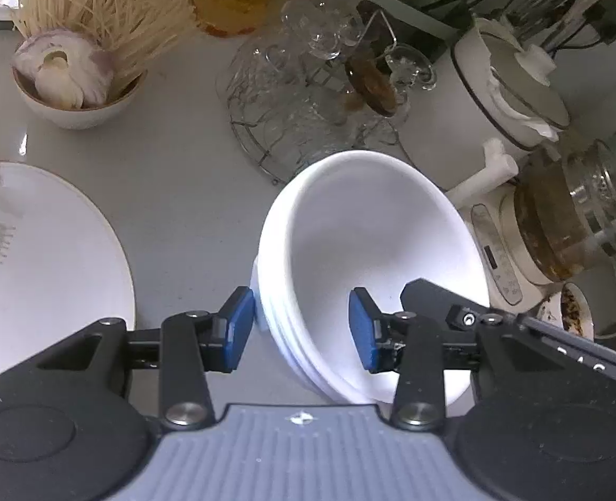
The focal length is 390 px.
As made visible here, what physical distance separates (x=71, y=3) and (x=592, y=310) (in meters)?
0.913

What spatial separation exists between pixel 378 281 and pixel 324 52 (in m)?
0.187

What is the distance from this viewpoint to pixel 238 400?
0.285m

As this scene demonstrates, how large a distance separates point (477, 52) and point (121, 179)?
1.240 feet

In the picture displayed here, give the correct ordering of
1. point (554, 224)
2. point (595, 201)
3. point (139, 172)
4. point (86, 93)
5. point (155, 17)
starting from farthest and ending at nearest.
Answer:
point (554, 224) > point (595, 201) > point (139, 172) > point (155, 17) > point (86, 93)

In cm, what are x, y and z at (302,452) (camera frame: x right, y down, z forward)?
(-0.1, 3.1, 5.6)

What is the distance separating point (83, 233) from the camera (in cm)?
23.3

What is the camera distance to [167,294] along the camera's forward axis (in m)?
0.289

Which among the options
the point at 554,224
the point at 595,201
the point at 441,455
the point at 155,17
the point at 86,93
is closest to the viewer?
the point at 441,455

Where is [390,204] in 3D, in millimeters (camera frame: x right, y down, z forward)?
(40, -22, 190)

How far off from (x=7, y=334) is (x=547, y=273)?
0.574 m

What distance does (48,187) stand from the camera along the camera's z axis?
0.719ft

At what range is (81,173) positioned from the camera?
283 mm

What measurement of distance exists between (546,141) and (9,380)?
1.683ft

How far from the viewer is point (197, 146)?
0.347 metres

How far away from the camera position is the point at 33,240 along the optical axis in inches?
9.11

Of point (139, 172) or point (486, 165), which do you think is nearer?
point (139, 172)

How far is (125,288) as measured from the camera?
225mm

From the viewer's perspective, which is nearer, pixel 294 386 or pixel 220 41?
pixel 294 386

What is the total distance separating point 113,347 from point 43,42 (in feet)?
0.787

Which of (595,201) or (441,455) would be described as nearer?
(441,455)

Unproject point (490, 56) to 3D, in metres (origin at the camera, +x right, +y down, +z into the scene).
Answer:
(0.194, -0.199, 0.351)

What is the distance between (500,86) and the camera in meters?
0.359
